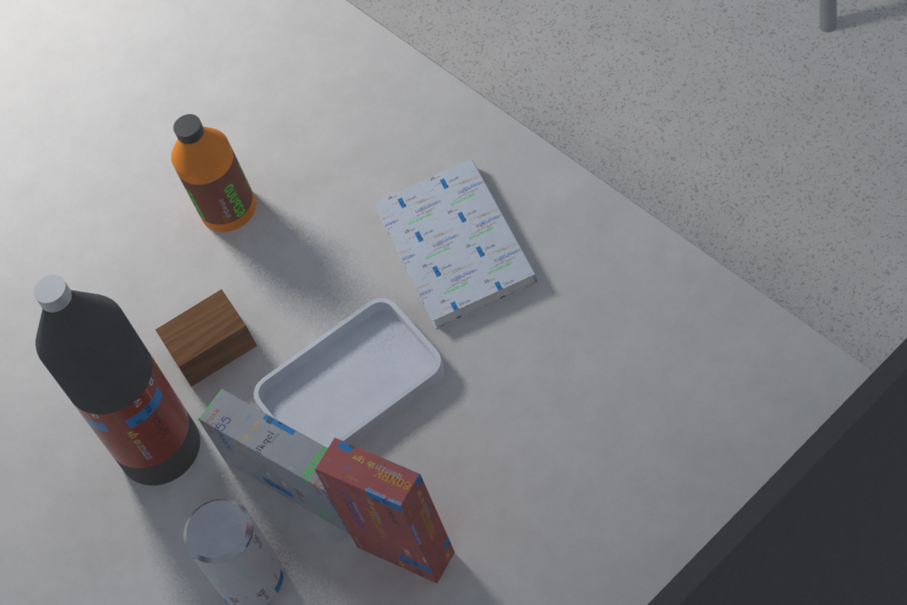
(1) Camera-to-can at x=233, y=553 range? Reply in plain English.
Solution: Somewhere near 5.4 ft.
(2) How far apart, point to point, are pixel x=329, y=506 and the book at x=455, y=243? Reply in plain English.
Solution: Roughly 1.1 ft.
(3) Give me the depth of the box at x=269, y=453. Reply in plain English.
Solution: I'd estimate 5.7 ft.
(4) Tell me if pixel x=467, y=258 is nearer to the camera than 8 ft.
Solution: yes
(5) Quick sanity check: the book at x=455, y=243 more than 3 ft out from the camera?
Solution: yes
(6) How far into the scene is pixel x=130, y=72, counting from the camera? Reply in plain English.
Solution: Maybe 7.1 ft.
